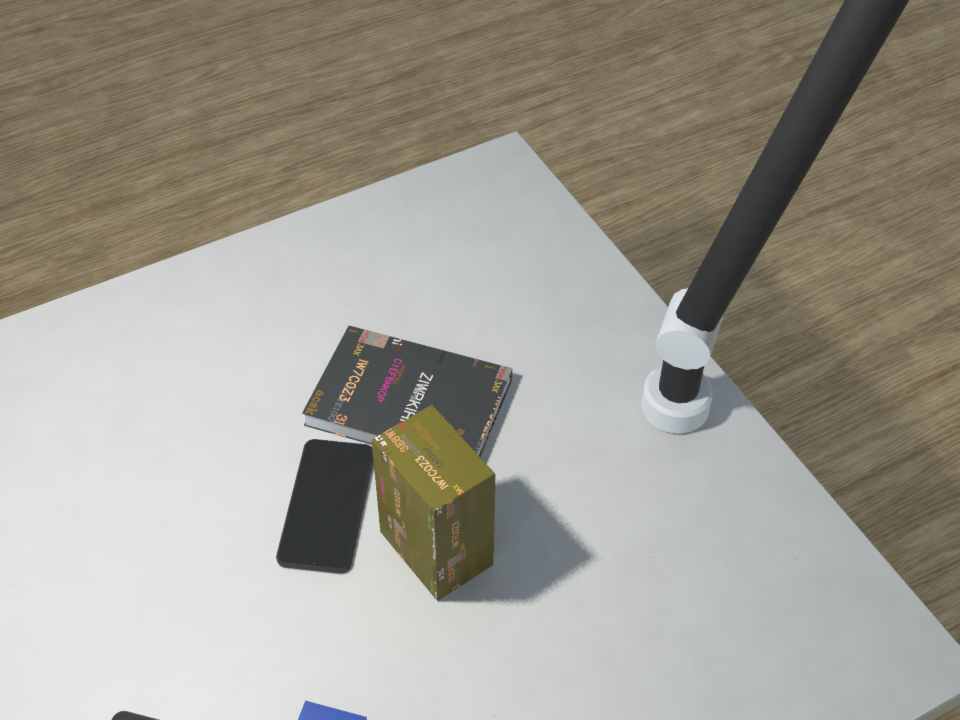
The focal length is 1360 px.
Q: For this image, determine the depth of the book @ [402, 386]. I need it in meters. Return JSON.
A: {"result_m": 1.41}
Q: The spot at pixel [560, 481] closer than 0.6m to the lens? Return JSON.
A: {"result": false}
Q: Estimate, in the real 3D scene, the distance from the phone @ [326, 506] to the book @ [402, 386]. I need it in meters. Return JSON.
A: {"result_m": 0.16}
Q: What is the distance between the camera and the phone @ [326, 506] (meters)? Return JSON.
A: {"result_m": 1.33}
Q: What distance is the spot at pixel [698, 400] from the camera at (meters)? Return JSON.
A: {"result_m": 1.38}
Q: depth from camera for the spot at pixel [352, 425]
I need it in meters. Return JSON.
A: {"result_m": 1.37}
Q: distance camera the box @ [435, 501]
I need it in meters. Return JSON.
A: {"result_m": 1.16}
